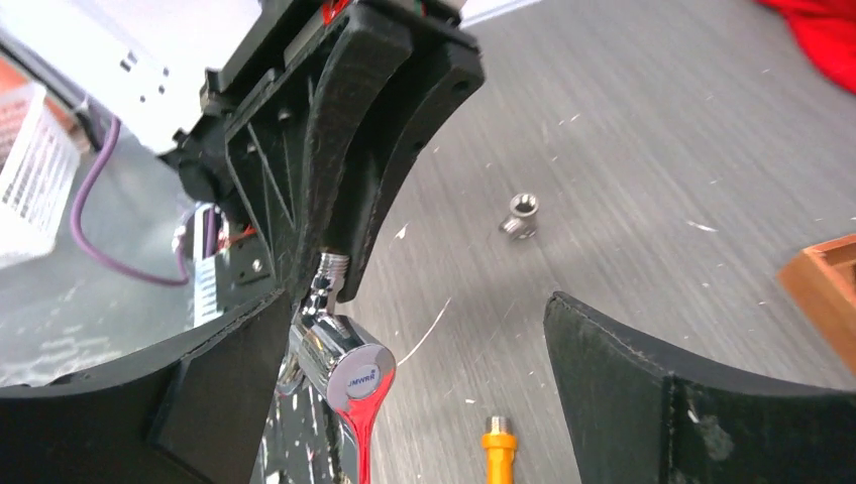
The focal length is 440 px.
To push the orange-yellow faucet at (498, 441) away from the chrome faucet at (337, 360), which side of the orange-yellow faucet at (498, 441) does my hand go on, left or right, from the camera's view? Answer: Left.
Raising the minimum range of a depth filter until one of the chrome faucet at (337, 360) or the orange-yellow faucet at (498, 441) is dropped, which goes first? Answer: The chrome faucet.
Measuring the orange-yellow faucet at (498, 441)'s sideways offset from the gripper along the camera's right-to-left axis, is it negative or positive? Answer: Negative.
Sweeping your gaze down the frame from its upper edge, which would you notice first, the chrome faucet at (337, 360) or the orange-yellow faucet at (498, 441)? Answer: The chrome faucet.
